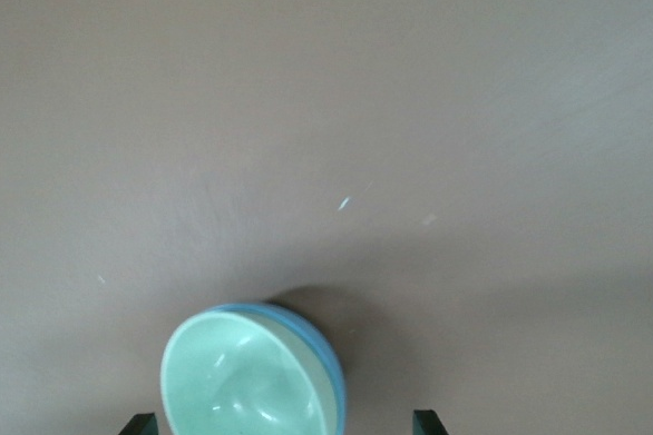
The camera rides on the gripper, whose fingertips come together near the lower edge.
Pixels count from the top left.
Measure the gap from the fingertips to the bowl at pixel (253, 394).
[A] 23.7 centimetres
[B] 34.1 centimetres
[C] 16.5 centimetres
[C]
